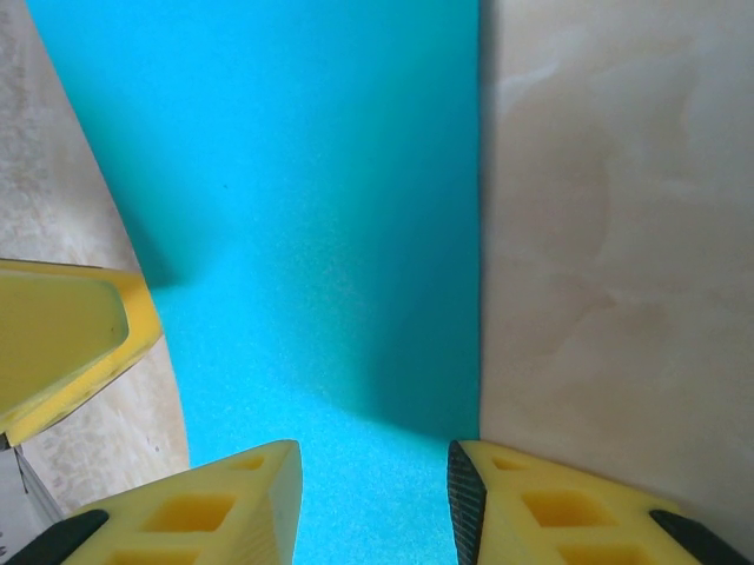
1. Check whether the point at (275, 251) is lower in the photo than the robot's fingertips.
no
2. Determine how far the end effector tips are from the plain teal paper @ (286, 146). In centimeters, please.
7 centimetres
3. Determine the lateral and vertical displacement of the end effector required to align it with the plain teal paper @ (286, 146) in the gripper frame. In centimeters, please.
left 2 centimetres, then up 6 centimetres
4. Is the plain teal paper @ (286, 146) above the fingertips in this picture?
yes
